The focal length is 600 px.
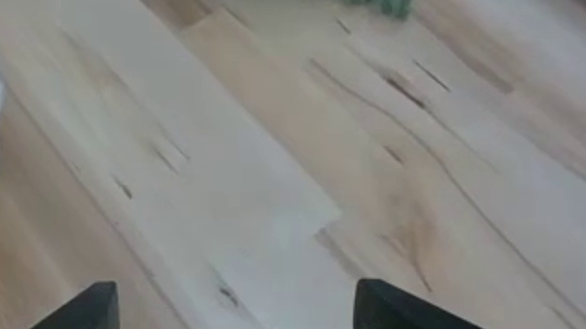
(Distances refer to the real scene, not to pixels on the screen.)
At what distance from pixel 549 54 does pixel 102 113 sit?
26.1cm

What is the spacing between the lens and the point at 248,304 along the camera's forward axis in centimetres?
27.6

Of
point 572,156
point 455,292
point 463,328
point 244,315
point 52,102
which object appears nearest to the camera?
point 463,328

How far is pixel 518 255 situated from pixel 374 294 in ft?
0.755

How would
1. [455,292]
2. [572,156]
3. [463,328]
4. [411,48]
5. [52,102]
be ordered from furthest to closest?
[411,48]
[572,156]
[52,102]
[455,292]
[463,328]

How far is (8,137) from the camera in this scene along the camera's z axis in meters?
0.305

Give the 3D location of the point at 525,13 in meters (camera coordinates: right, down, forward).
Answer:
(0.137, -0.090, 0.400)

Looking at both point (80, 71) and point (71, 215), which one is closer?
point (71, 215)

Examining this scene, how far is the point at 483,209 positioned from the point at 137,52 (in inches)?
8.14

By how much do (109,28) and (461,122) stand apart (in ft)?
0.684

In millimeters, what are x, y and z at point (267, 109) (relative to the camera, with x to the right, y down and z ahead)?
(-16, -30, 337)

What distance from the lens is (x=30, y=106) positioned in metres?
0.317

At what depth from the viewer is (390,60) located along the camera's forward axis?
36.7 cm

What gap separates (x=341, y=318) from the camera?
11.00 inches

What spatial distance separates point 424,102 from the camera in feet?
1.159

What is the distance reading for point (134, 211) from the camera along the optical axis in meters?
0.292

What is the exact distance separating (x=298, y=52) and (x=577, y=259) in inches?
7.07

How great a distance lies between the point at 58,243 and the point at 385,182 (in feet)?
0.553

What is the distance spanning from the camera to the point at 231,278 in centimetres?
28.2

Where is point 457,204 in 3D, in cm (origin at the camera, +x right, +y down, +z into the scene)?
(8.0, 2.1, 32.1)

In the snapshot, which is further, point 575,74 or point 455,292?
point 575,74

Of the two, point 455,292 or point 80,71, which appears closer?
point 455,292

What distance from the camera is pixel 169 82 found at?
0.339 metres
